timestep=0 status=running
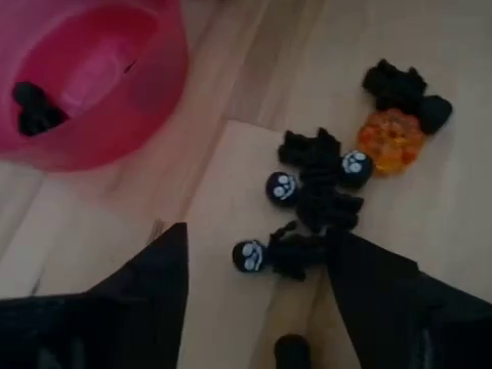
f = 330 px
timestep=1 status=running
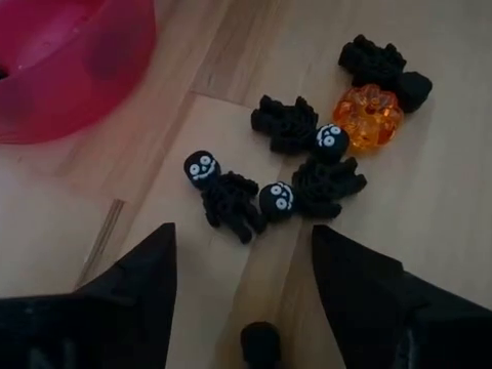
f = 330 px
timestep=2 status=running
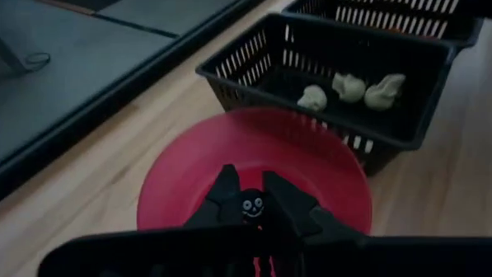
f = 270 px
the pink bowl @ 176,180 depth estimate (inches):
6
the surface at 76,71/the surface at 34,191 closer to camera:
surface at 34,191
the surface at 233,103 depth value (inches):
8
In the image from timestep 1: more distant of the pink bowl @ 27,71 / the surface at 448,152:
surface at 448,152
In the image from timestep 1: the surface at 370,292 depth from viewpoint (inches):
3
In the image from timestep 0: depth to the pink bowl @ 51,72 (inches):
6
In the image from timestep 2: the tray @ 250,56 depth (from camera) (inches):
9
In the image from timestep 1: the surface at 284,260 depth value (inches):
4
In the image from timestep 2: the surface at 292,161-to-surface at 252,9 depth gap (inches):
8
